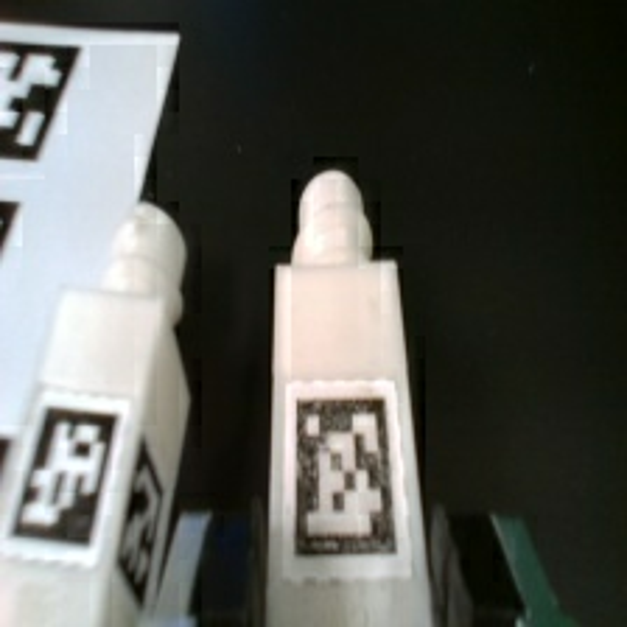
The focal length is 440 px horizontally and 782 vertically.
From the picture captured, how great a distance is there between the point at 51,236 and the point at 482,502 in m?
0.16

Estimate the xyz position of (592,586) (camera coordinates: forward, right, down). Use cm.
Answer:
(12.3, 7.6, 4.4)

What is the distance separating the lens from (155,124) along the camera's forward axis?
19.3 centimetres

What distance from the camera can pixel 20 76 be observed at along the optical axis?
0.20 meters

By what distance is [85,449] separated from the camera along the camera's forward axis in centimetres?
10.3

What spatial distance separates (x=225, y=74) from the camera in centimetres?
20.6

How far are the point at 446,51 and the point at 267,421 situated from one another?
13.9 centimetres

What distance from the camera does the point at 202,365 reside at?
0.15m

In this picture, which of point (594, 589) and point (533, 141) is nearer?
point (594, 589)

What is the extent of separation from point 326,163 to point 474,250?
62mm

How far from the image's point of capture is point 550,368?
0.15 m

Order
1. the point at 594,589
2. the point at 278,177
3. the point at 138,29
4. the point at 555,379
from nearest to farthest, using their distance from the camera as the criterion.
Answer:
the point at 594,589 < the point at 555,379 < the point at 278,177 < the point at 138,29

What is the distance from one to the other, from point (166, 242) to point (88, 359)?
33mm

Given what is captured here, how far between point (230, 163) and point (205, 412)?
0.07m

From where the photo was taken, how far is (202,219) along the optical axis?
172mm

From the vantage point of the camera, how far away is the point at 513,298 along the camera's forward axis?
0.522 ft

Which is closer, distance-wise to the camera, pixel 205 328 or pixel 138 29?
pixel 205 328

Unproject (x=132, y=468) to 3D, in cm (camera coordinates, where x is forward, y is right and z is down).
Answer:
(10.3, -4.3, 2.1)

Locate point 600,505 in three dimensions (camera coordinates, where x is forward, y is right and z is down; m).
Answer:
(0.132, 0.084, 0.033)

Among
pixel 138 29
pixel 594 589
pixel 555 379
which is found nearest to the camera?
pixel 594 589

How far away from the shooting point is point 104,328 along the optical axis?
0.379 feet
